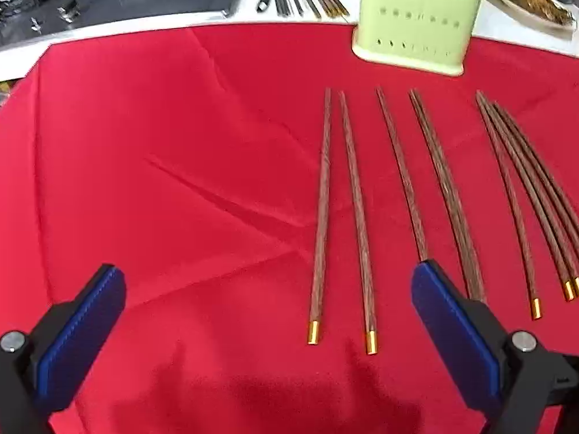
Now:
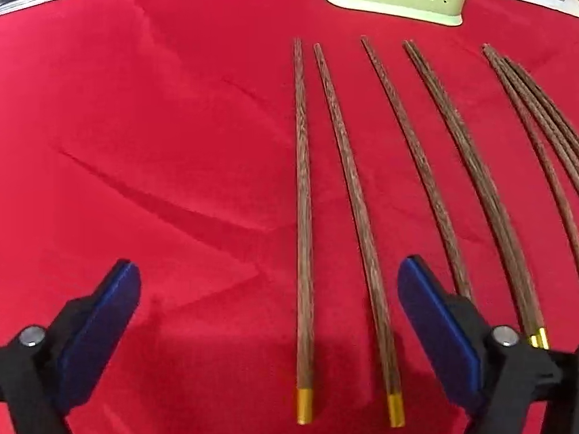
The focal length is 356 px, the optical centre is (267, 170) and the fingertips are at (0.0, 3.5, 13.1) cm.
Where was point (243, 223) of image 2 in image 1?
[285, 220]
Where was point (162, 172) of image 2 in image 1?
[229, 183]
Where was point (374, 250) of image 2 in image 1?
[367, 242]
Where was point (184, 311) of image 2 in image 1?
[242, 271]
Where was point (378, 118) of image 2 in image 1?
[384, 151]
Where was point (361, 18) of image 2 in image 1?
[380, 69]
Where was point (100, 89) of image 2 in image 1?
[177, 118]
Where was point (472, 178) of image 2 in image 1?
[444, 198]
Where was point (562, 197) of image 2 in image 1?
[518, 216]
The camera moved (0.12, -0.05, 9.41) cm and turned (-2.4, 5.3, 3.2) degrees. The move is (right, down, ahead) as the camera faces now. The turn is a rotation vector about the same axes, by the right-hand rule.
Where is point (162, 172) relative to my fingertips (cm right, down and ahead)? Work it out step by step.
Same point in image 1: (229, 183)
Lens distortion: too large to triangulate
Estimated depth ≈ 19.3 cm
Right of the camera ≈ -5.9 cm
Down from the camera ≈ 0.1 cm
From the fingertips = (right, down, depth) − fingertips = (-5.9, 0.1, 19.3) − (0.0, 3.5, 13.1) = (-5.9, -3.4, 6.2) cm
Between the fingers? no
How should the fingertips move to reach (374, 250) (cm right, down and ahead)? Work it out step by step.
Same point in image 1: (367, 242)
Lens distortion: small
Corrected for the turn = (367, 242) rotated by (2.4, -5.3, -3.2) degrees = (335, 221)
Disparity in x = 335 − 374 = -39 px
Pixels from centre = 335 − 267 = 68 px
Depth = (focal length × move right − pixels from centre × move ahead) / disparity = (356 × 0.12 − 68 × 9.41) / (-39) = (42.72 − 639.88) / (-39) = -597.16 / (-39) = 15.3 cm
Right of the camera ≈ 4.9 cm
Down from the camera ≈ 3.6 cm
From the fingertips = (right, down, depth) − fingertips = (4.9, 3.6, 15.3) − (0.0, 3.5, 13.1) = (4.9, 0.1, 2.2) cm
Between the fingers? no
